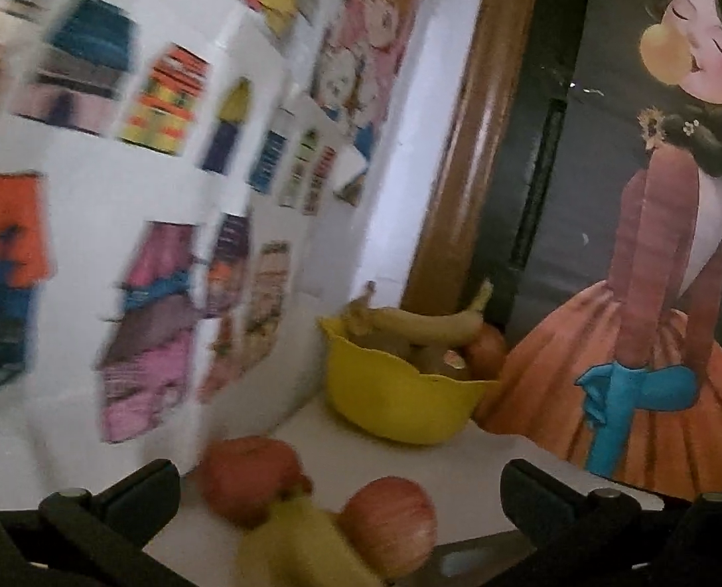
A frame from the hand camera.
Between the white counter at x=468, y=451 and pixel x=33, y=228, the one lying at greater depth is the white counter at x=468, y=451.
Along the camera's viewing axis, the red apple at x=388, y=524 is 27.0 centimetres out.
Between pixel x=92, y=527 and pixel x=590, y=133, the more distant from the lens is pixel x=590, y=133.
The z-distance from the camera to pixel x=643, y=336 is 81.2 centimetres.
